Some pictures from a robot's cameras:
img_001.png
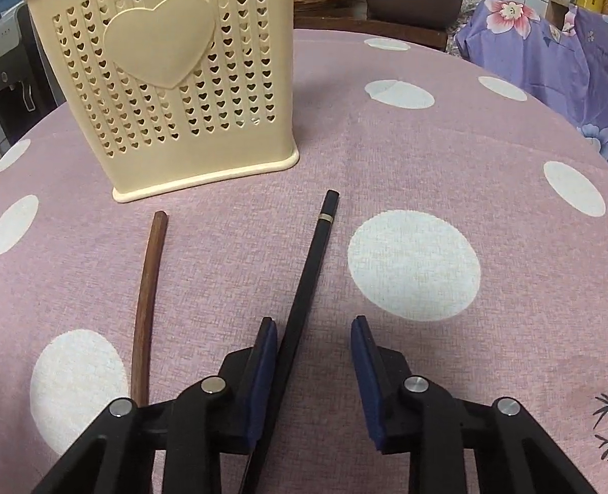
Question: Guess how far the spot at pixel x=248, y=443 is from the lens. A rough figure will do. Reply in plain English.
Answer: 65 mm, roughly.

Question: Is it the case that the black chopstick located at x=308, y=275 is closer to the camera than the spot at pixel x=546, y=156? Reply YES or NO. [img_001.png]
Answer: YES

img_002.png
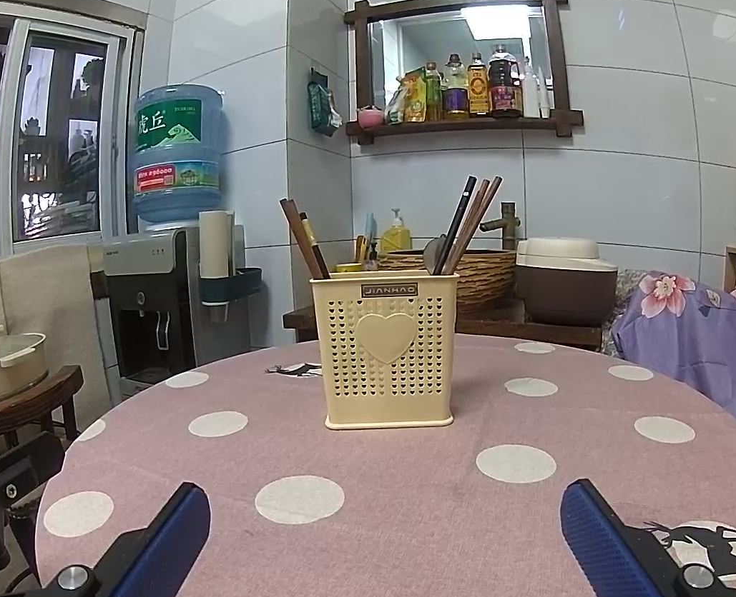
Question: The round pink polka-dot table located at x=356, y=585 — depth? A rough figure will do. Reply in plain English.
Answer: Roughly 218 mm.

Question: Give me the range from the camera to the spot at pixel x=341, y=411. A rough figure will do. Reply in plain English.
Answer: The depth is 442 mm.

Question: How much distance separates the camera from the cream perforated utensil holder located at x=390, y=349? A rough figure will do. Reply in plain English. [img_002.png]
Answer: Somewhere near 427 mm.

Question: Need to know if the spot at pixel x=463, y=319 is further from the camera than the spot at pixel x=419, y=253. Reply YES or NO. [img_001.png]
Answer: NO

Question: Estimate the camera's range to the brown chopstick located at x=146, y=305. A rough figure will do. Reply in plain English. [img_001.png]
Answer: 136 mm from the camera.

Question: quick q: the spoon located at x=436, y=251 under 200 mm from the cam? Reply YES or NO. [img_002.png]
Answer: NO

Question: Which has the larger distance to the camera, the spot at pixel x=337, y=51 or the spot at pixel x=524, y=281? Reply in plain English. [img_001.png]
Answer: I'd go with the spot at pixel x=337, y=51.

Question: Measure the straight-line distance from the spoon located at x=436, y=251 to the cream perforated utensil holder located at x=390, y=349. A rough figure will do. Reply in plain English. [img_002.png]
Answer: Around 114 mm.

